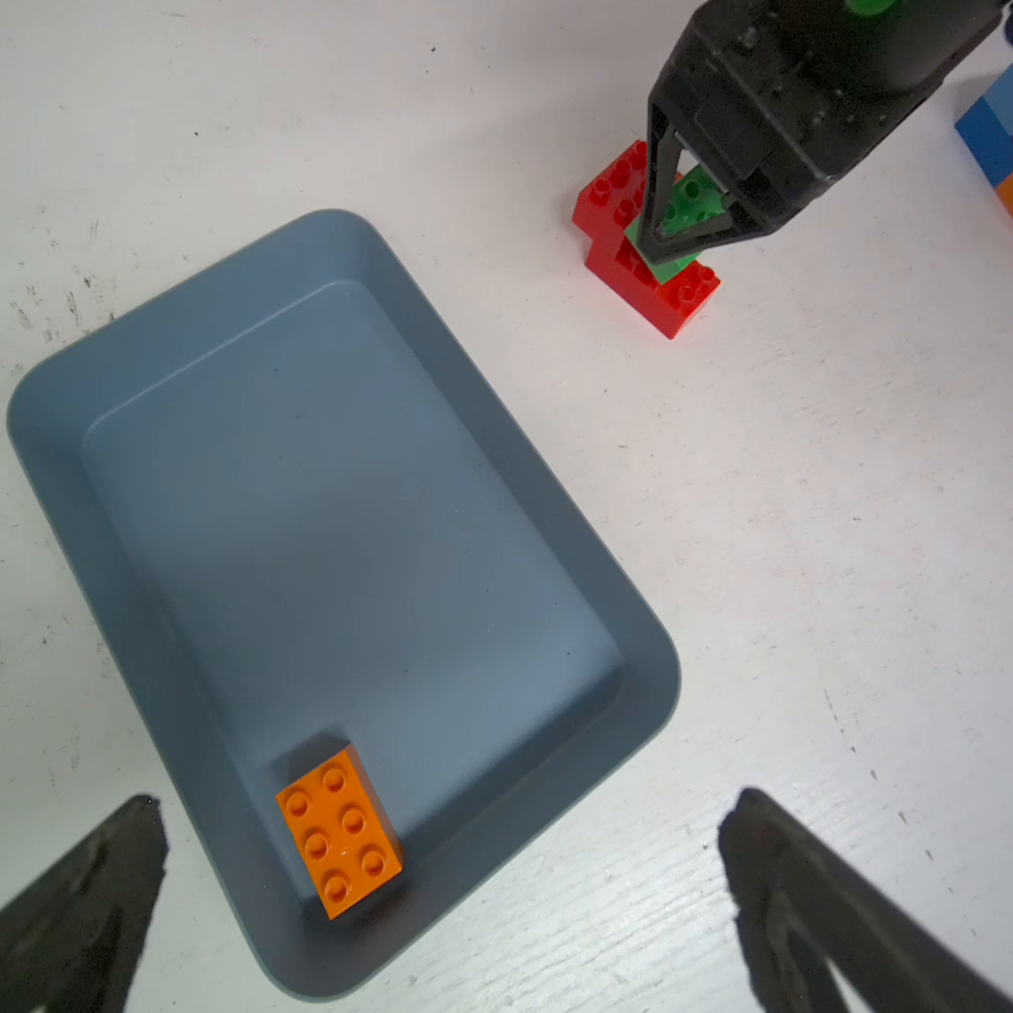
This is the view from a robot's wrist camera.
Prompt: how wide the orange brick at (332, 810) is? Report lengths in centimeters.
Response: ~3.4 cm

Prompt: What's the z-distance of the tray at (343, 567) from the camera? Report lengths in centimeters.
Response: ~27.2 cm

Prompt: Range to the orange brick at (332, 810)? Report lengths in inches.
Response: ~8.8 in

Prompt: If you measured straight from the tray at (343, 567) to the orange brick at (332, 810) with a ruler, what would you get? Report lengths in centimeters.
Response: ~9.7 cm

